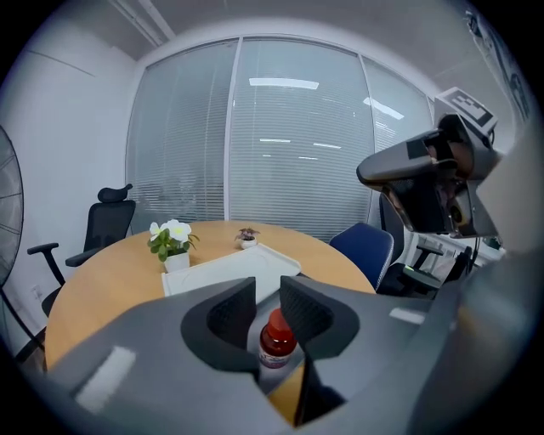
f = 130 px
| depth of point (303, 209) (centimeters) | 89.3 |
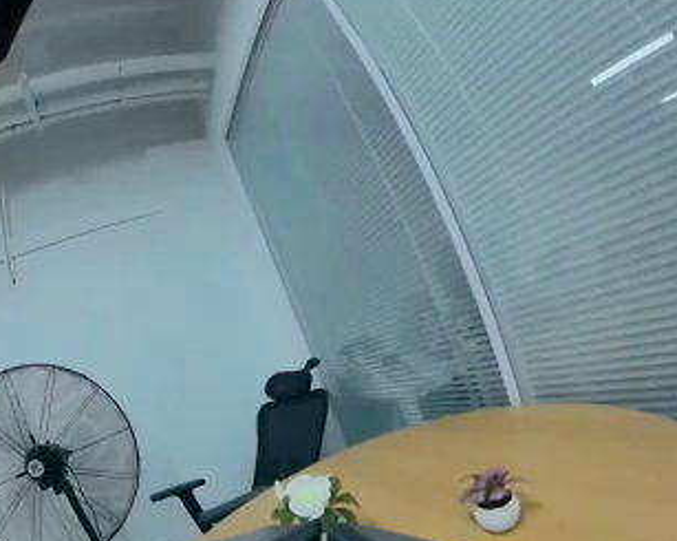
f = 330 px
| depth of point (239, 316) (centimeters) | 173.6 |
